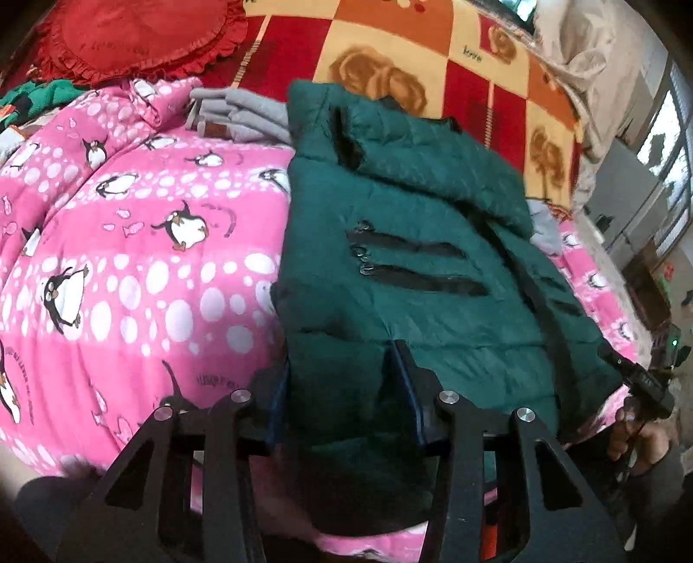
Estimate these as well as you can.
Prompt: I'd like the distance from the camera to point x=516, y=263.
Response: 0.230 m

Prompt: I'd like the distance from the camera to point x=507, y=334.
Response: 0.162 m

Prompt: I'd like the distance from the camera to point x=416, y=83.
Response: 0.412 m

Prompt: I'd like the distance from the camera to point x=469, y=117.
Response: 0.460 m

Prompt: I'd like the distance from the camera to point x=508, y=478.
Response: 0.049 m

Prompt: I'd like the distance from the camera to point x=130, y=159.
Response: 0.229 m

